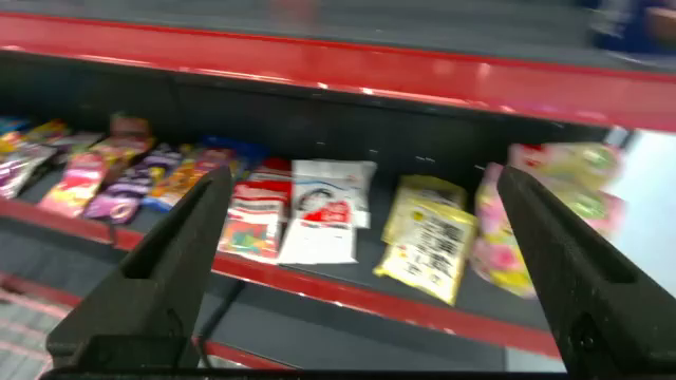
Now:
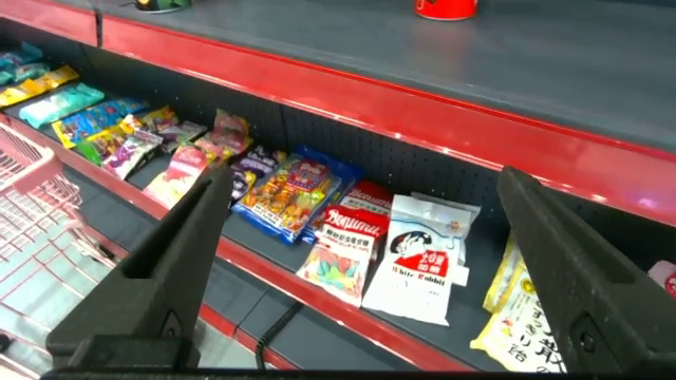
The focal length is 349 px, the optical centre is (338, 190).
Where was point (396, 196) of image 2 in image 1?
[296, 162]
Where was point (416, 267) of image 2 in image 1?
[321, 219]
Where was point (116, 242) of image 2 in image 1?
[23, 275]
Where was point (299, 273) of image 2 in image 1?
[218, 248]
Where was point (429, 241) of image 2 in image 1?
[330, 195]
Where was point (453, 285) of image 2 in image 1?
[357, 228]
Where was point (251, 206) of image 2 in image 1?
[161, 196]
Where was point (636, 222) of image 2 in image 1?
[488, 147]
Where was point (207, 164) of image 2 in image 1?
[108, 166]
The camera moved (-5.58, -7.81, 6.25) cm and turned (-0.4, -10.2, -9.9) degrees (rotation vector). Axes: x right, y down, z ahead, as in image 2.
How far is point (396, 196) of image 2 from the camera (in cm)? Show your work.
In image 1: (296, 162)
Lens distortion: small
Corrected for the turn = (296, 162) rotated by (0.4, 10.2, 9.9) degrees = (364, 158)
Shift in y = 158 − 196 = -38 px
Pixels from centre = 158 − 190 = -32 px
Depth = (focal length × move down − pixels from centre × move ahead) / shift = (349 × (-7.81) − (-32) × 6.25) / (-38) = (-2725.69 − (-200)) / (-38) = -2525.69 / (-38) = 66.5 cm
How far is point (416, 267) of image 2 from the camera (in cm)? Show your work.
In image 1: (321, 219)
Lens distortion: small
Corrected for the turn = (321, 219) rotated by (0.4, 10.2, 9.9) degrees = (379, 219)
Shift in y = 219 − 267 = -48 px
Pixels from centre = 219 − 190 = 29 px
Depth = (focal length × move down − pixels from centre × move ahead) / shift = (349 × (-7.81) − 29 × 6.25) / (-48) = (-2725.69 − 181.25) / (-48) = -2906.94 / (-48) = 60.6 cm
